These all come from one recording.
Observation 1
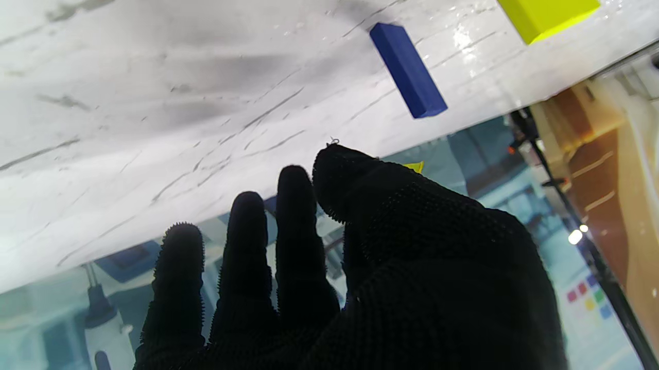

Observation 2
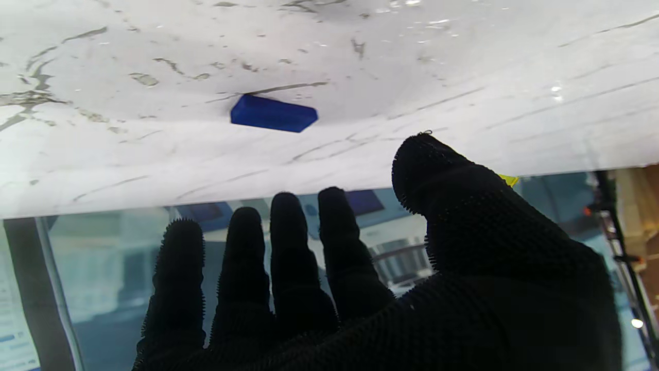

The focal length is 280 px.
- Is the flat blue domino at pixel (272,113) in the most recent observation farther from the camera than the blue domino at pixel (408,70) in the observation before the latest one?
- Yes.
